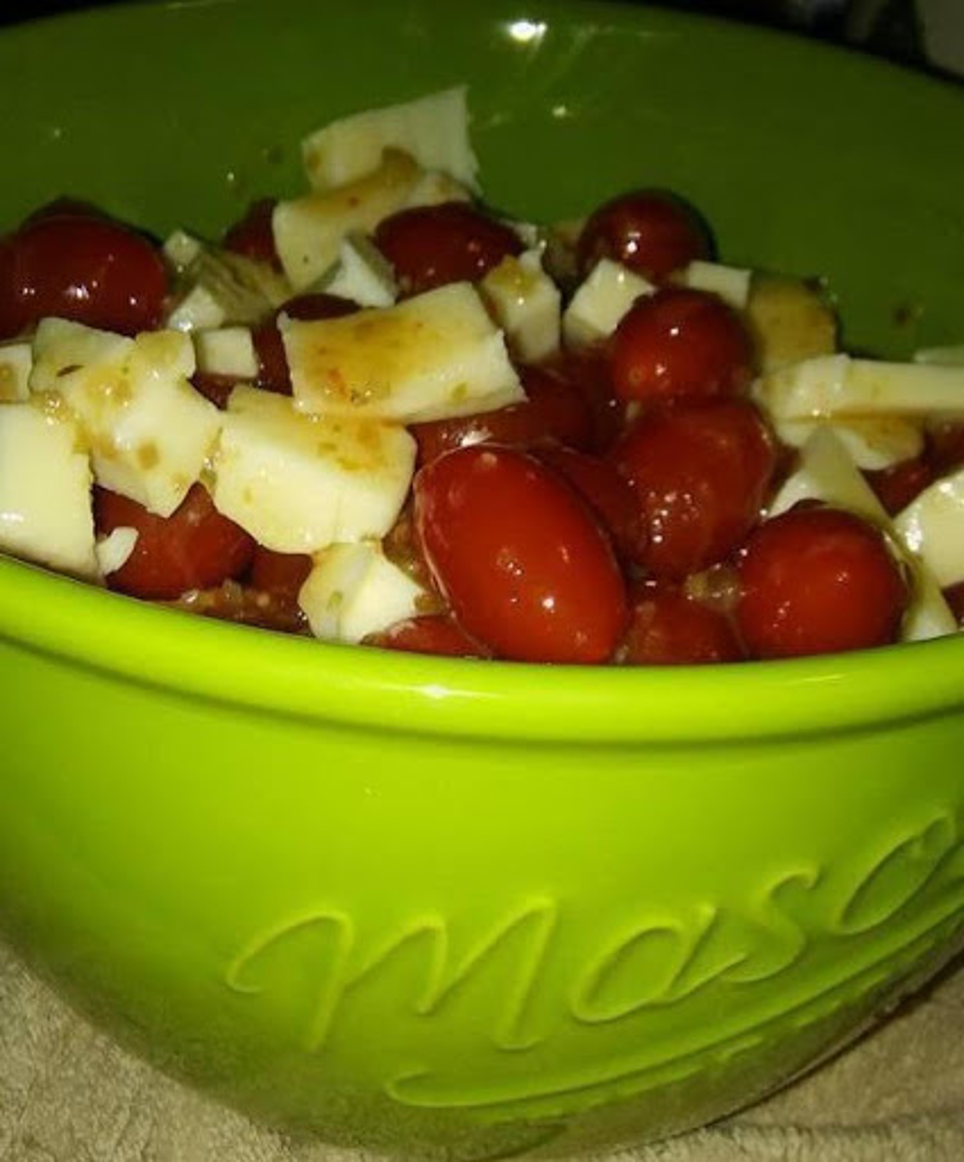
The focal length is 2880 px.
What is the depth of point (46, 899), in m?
0.311
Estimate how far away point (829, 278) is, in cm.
42.9
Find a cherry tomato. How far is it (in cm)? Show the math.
Position in the image: (520, 557)
Edge pixels: (438, 459), (606, 659)
Apparent size = √((606 - 438)² + (659 - 459)²) = 261 px
True size ≈ 2.9 cm
Distance from the camera = focal length × true size / apparent size = 2880 × 2.9 / 261 = 32.0 cm
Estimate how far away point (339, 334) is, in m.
0.358
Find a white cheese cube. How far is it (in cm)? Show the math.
Position in the image: (402, 359)
Edge pixels: (289, 366), (506, 355)
Apparent size = √((506 - 289)² + (366 - 355)²) = 217 px
True size ≈ 2.7 cm
Distance from the camera = focal length × true size / apparent size = 2880 × 2.7 / 217 = 35.8 cm
